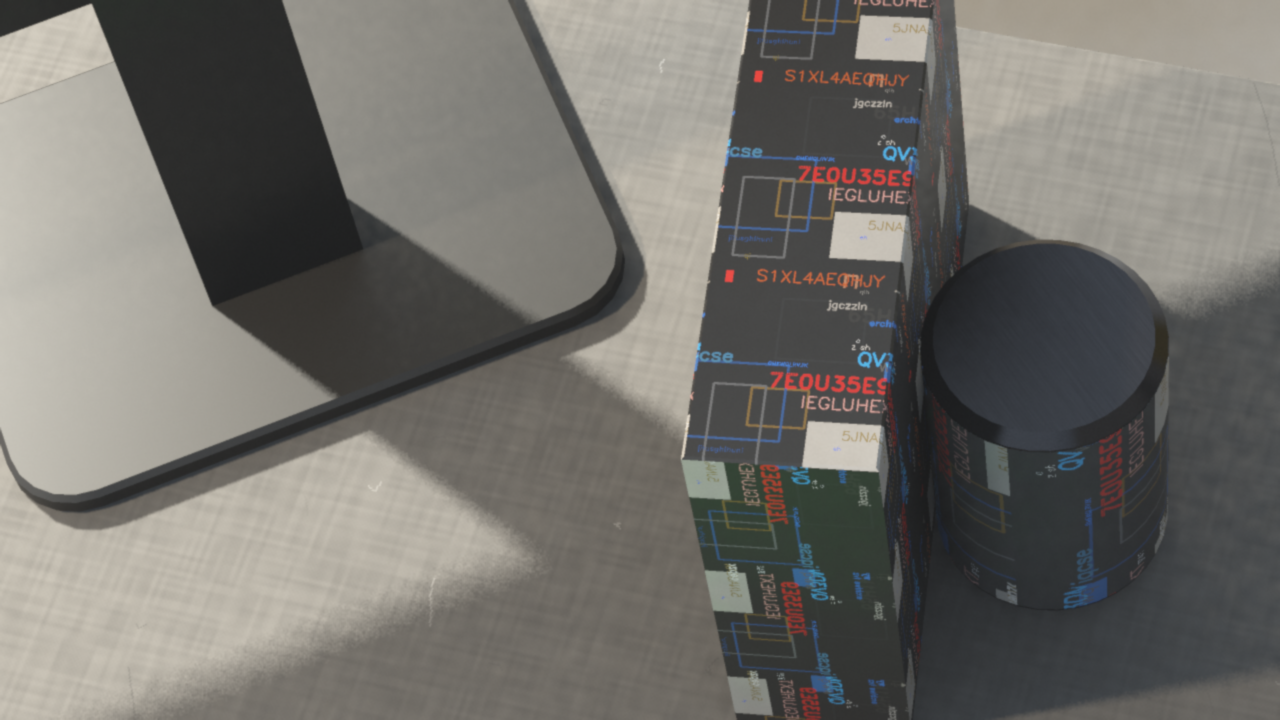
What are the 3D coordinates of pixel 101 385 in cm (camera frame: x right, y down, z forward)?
(-18.2, 0.9, 128.1)

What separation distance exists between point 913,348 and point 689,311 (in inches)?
6.63

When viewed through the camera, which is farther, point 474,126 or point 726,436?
point 474,126

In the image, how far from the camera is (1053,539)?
1162mm

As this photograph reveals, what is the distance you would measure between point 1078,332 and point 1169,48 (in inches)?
53.68

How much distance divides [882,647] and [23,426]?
0.317 m

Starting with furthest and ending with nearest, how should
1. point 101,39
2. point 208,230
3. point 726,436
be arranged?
point 101,39
point 208,230
point 726,436

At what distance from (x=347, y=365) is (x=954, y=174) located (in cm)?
21.4

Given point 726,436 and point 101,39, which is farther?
point 101,39

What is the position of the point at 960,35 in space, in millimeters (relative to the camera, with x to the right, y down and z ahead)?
(112, -113, 1327)

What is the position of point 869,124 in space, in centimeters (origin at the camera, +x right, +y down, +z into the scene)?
(6.7, -6.9, 110.8)

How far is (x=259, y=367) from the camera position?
4.191ft

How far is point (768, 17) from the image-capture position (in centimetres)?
113.2

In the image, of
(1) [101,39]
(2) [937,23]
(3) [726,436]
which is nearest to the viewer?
(3) [726,436]

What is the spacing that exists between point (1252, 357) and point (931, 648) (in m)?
0.148

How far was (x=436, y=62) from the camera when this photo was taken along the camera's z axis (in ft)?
4.380

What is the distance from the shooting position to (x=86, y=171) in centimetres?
132.8

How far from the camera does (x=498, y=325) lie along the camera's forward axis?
4.184 ft

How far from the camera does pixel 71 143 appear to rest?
1.335 m

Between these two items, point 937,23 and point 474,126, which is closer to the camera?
point 937,23

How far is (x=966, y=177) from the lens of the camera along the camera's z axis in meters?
1.274

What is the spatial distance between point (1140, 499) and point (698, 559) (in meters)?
0.152

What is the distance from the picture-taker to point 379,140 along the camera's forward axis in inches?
51.98
